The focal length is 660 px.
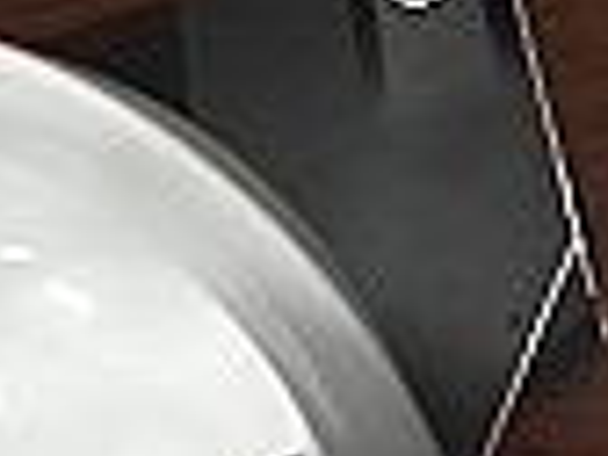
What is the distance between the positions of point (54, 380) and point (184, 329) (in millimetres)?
35

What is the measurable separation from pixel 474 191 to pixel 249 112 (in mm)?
156

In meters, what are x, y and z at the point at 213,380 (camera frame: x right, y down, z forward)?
(-0.022, 0.036, 0.155)

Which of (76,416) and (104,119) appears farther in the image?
(76,416)

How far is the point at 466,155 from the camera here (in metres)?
0.406

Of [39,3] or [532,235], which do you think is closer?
[532,235]

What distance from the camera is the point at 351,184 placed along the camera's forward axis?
422 mm

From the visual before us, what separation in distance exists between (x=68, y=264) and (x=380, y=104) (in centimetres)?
30.3

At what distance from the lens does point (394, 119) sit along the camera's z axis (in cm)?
42.0

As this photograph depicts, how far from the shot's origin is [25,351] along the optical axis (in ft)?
0.511

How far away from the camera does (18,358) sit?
0.156 m

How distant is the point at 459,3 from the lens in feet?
1.376

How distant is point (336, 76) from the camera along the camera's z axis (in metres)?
0.434

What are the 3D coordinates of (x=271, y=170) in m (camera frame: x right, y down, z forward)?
(-0.022, -0.039, 0.436)

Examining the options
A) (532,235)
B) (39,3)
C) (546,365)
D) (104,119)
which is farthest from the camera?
(39,3)

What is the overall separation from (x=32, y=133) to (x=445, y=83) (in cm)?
33.2

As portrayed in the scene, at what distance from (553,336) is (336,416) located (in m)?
0.291

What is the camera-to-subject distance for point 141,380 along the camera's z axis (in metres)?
0.155

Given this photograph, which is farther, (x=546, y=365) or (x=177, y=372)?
(x=546, y=365)

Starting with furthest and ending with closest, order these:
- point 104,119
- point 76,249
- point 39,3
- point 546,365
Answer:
1. point 39,3
2. point 546,365
3. point 76,249
4. point 104,119

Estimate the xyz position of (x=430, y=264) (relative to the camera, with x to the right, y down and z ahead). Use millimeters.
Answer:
(75, 21, 401)

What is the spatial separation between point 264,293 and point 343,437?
0.102 ft

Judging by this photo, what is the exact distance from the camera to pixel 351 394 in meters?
0.126
